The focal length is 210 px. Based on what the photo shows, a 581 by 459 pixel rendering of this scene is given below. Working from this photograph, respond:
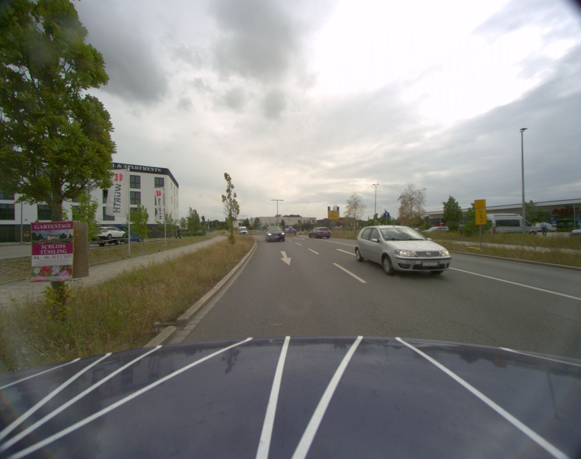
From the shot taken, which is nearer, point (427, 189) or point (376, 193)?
point (427, 189)

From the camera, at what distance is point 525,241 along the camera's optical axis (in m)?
14.2

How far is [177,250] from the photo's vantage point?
15079 mm

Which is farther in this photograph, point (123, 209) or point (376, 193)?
point (376, 193)

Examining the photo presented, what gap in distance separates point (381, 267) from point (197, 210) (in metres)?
54.8

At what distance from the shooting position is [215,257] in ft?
37.8

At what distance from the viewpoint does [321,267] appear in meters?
8.56

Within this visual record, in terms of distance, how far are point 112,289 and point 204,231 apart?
4548 cm

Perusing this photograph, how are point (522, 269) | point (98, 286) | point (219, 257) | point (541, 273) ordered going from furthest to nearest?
point (219, 257) > point (522, 269) > point (541, 273) > point (98, 286)

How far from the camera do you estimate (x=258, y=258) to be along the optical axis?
11.7 meters

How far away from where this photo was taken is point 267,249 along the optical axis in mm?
16116

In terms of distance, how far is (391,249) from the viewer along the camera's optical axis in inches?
249

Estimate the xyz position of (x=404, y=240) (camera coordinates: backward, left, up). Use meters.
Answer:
(-7.76, -4.10, -0.38)

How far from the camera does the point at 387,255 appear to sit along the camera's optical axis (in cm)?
625

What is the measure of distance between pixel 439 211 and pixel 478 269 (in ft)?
235

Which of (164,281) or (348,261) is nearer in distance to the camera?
(164,281)

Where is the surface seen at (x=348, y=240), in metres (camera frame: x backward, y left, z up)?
(-24.40, -6.61, -1.24)

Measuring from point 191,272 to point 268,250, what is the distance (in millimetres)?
7603

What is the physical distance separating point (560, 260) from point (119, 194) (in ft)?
85.3

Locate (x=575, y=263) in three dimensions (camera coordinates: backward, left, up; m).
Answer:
(-7.86, -10.31, -1.23)

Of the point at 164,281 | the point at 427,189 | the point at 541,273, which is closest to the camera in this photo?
the point at 164,281

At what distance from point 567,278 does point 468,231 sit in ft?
45.8

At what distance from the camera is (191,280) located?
19.3ft
